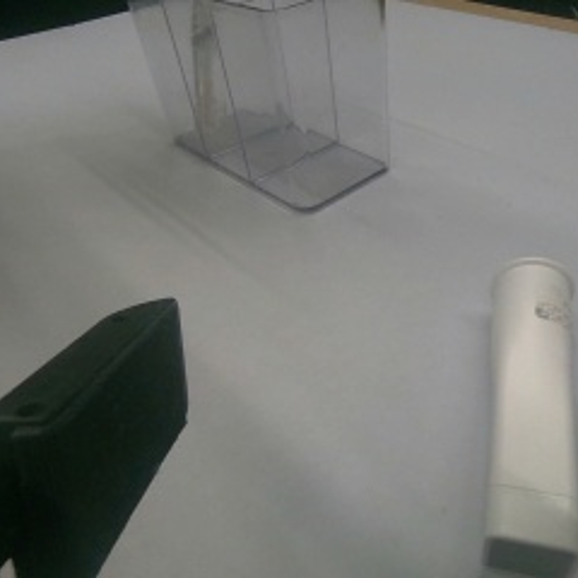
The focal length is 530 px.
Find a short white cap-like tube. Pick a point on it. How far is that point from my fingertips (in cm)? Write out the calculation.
Where the fingertips would meet: at (392, 319), depth ≈ 11.2 cm
Short white cap-like tube: at (531, 415), depth ≈ 13.0 cm
Forward = object depth - fingertip depth = 13.0 - 11.2 = 1.8 cm
Right of the fingertips ≈ 3.6 cm
Down from the fingertips ≈ 2.5 cm
Total distance = sqrt(forward^2 + right^2 + down^2) = sqrt(1.8^2 + 3.6^2 + 2.5^2) = 4.7 cm
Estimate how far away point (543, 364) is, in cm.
14.0
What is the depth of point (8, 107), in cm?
36.8
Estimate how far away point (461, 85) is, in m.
0.345
